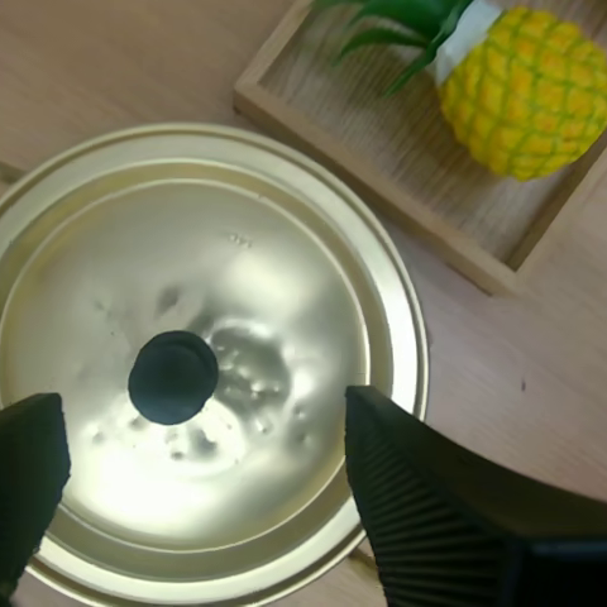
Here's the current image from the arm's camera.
From the camera, how far is the black knob at (172,374)?
(a) 14 cm
(b) 8 cm
a
